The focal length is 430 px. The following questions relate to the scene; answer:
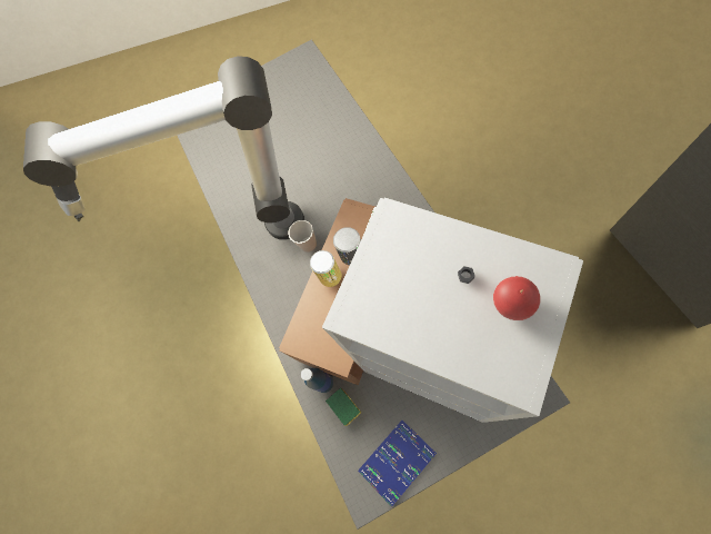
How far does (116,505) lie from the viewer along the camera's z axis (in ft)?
6.338

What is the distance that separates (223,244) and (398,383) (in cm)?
139.7

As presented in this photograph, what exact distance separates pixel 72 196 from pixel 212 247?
113.5cm

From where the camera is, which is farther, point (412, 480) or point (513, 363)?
point (412, 480)

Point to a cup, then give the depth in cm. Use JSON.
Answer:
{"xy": [302, 234], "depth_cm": 152.5}

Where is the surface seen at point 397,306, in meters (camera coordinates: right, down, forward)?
(0.073, 0.069, 0.753)

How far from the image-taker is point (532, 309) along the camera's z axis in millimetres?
668

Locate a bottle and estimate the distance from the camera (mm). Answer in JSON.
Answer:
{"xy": [317, 379], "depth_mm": 1202}

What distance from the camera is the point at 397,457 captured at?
1251 mm

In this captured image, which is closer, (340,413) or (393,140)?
(340,413)

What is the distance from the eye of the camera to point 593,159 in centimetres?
219.5

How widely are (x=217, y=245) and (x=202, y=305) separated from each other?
336 millimetres

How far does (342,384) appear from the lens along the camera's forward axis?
4.447 ft

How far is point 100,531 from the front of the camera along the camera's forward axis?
1.903 meters

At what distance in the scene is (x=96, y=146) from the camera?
3.432ft

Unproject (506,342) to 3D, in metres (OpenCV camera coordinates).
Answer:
(0.247, 0.123, 0.706)

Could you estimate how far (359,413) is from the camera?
4.221 feet

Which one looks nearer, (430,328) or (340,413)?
(430,328)

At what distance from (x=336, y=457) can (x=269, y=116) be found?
97.1 cm

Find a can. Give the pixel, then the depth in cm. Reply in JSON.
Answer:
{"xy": [326, 268], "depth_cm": 112.9}
